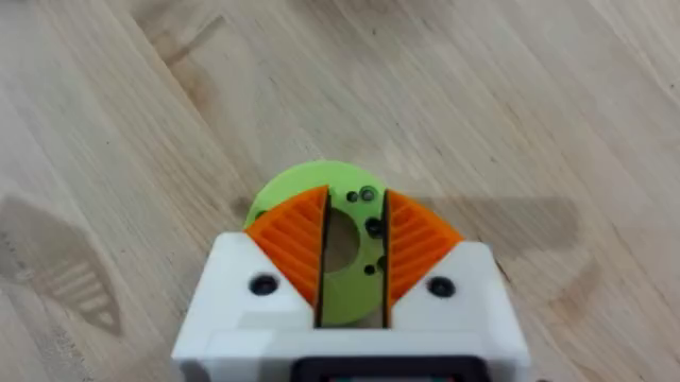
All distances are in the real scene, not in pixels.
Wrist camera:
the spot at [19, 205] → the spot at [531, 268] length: 30.7 centimeters
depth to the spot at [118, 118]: 24.2 centimeters
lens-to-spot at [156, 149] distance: 23.8 centimeters
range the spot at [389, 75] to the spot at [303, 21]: 6.5 centimeters
